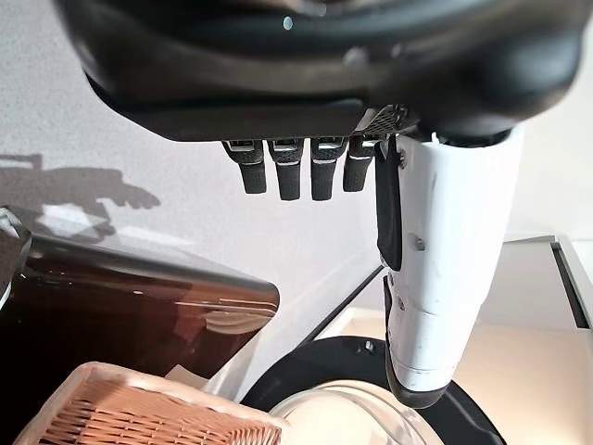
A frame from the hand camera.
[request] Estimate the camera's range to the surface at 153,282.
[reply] roughly 25.0 cm
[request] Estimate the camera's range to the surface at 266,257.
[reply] roughly 76.7 cm
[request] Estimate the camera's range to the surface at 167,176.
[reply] roughly 57.5 cm
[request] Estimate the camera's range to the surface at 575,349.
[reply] roughly 58.9 cm
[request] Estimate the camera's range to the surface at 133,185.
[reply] roughly 52.7 cm
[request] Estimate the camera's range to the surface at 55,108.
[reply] roughly 45.0 cm
